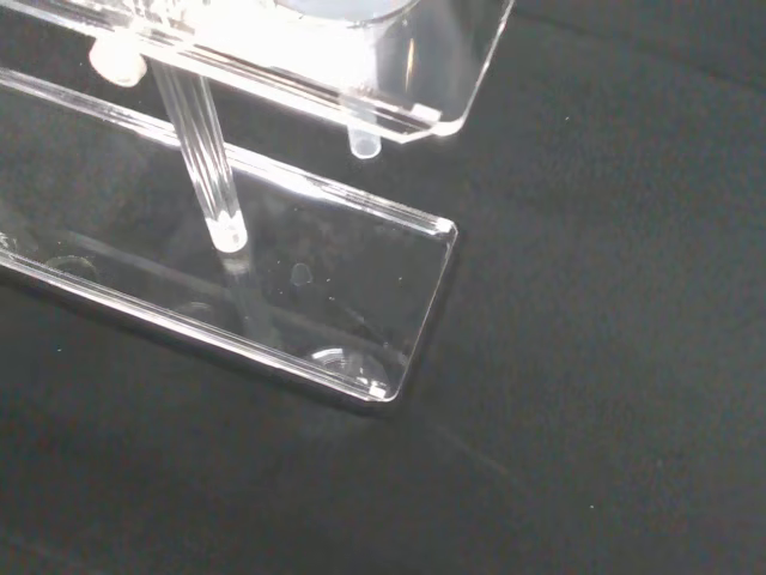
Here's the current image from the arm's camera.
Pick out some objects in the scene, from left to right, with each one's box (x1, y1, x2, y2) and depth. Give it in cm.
1. clear acrylic rack: [0, 0, 511, 404]; 34.8 cm
2. clear plastic tube: [152, 61, 248, 254]; 24.8 cm

